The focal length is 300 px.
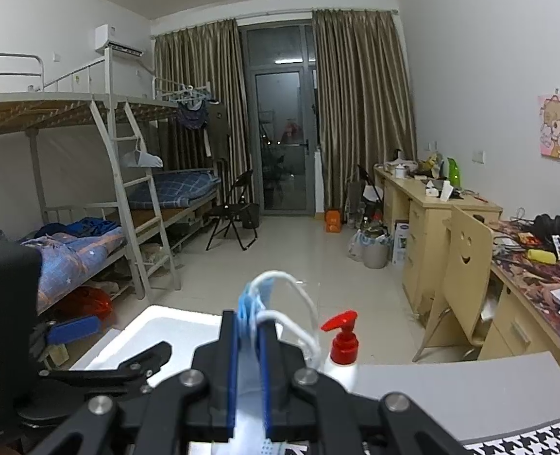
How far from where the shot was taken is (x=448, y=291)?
1.139 metres

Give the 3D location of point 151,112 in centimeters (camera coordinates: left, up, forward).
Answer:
(125.9, 117.4, 263.8)

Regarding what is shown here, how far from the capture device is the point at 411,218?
1.888 meters

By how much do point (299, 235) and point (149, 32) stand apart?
3.578m

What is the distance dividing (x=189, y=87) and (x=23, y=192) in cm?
204.5

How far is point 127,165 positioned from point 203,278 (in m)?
1.102

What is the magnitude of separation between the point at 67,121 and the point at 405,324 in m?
3.025

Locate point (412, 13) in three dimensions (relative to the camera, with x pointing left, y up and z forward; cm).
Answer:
(-159.3, 244.8, 251.7)

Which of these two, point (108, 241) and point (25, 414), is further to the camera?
point (108, 241)

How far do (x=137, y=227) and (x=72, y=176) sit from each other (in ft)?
3.873

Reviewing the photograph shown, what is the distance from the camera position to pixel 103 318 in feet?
5.154

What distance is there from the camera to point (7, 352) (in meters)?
0.082

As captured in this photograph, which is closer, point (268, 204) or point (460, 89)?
point (460, 89)

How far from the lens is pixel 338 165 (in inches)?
140.19

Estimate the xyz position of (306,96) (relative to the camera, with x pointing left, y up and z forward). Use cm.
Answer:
(-36.6, 167.1, 356.2)

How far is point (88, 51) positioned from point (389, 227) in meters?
3.584

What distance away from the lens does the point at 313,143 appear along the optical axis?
372.6 centimetres

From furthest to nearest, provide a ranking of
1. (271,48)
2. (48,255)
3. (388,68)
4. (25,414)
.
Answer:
1. (271,48)
2. (388,68)
3. (48,255)
4. (25,414)

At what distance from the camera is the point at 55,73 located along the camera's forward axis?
1.942 meters

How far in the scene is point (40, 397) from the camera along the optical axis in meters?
0.095

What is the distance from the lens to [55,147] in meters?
2.086

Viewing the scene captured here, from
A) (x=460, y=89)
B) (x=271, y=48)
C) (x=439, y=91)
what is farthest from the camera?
(x=271, y=48)

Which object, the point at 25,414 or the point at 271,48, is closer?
the point at 25,414
